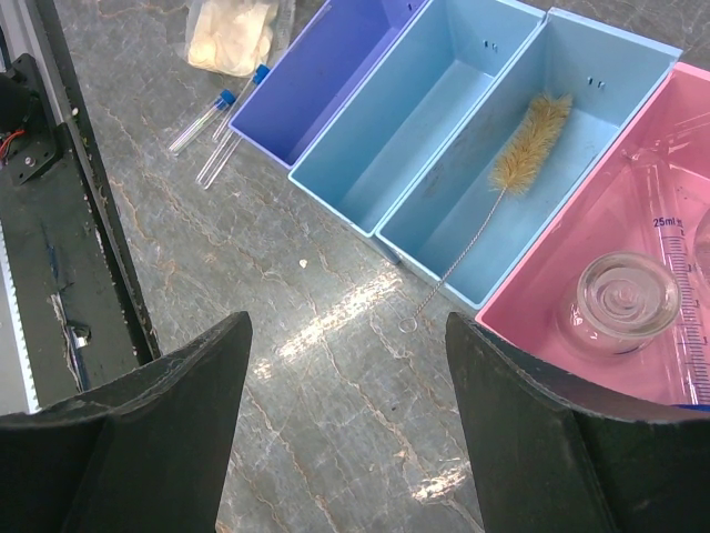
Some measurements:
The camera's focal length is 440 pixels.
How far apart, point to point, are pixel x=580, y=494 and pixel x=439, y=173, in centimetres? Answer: 21.9 cm.
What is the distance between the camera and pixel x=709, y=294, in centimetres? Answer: 23.3 cm.
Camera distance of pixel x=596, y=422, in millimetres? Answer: 61 mm.
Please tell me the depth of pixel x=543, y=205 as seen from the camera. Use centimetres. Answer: 29.1 cm.
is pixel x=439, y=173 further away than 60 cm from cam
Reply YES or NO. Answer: NO.
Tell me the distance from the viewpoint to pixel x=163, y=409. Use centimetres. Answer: 8.3 cm.
